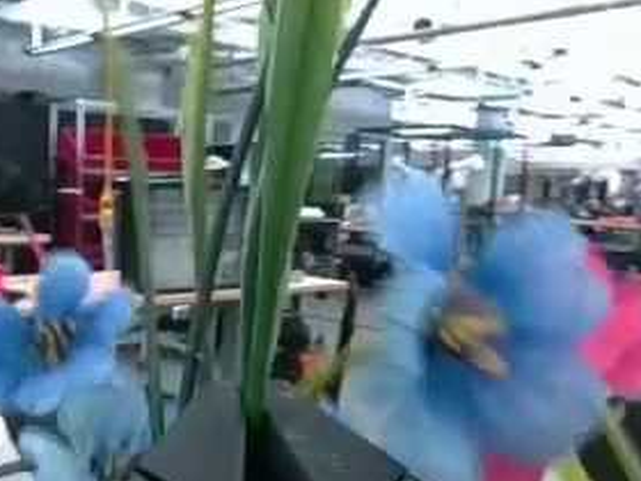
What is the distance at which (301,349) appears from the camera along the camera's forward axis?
336.4 cm

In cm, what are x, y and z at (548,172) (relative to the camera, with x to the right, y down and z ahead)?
(143.0, -42.8, 522.4)

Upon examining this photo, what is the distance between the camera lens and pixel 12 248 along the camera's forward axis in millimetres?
3412

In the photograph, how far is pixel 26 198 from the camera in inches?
10.05

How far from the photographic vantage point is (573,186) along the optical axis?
17.045 ft

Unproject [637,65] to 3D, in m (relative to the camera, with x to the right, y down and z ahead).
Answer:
(1.890, -1.063, 5.072)

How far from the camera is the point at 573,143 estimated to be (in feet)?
17.04

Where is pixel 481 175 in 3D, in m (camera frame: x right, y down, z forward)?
(1.039, -0.429, 5.318)

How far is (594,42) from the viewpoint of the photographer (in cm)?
511.9

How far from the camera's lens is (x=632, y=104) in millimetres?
5107

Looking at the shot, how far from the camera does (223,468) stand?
0.07 metres

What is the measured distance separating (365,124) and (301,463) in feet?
17.81

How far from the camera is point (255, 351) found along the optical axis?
101 mm
